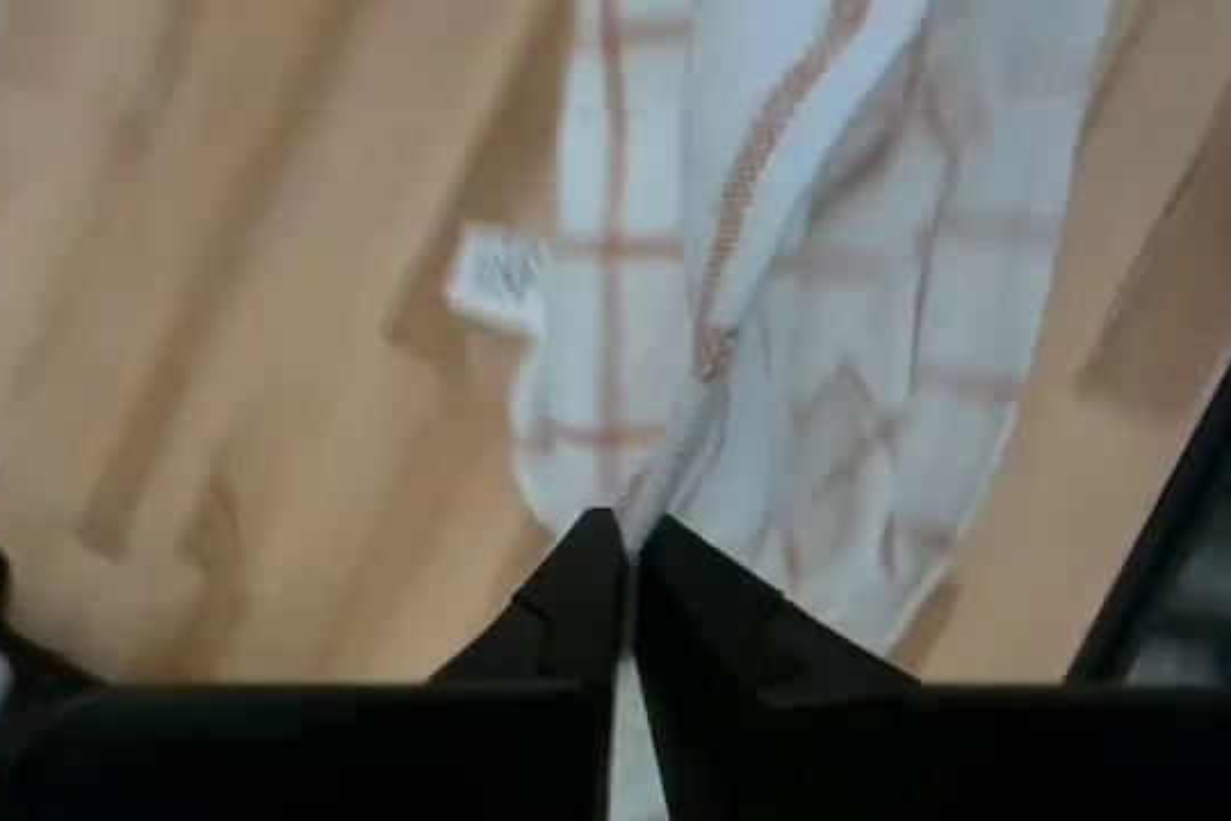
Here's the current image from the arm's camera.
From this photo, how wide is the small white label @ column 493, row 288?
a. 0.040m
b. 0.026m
a. 0.040m

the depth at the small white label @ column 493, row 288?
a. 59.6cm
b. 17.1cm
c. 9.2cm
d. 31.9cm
d. 31.9cm

